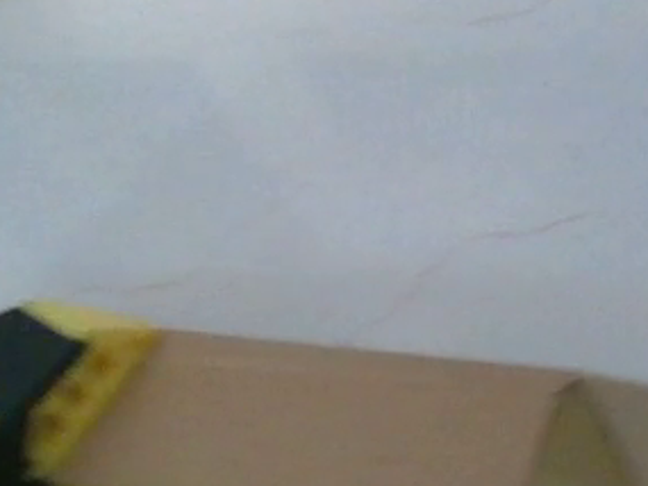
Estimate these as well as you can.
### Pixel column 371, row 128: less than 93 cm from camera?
Yes.

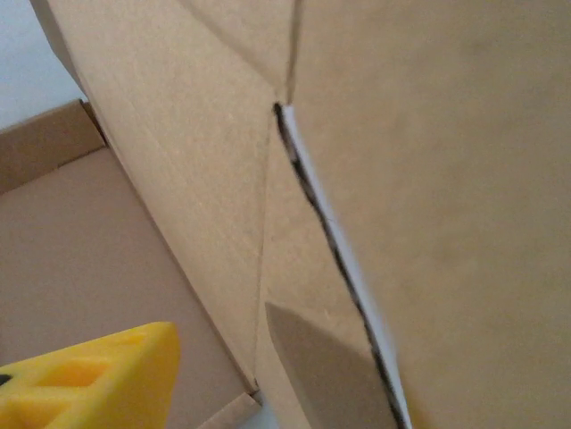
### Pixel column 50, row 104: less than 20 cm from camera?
No.

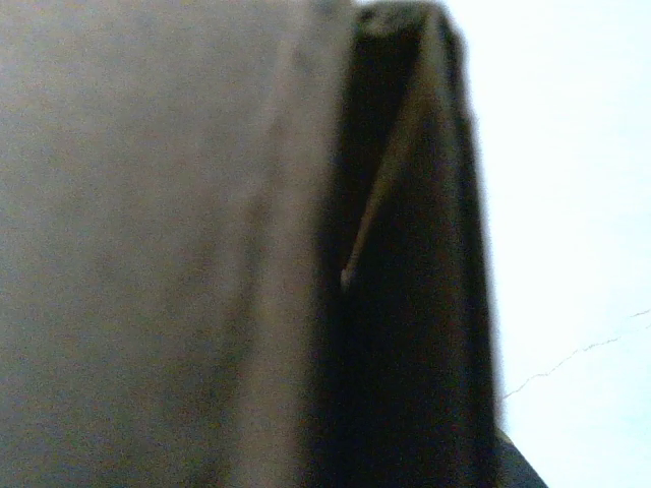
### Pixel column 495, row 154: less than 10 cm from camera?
No.

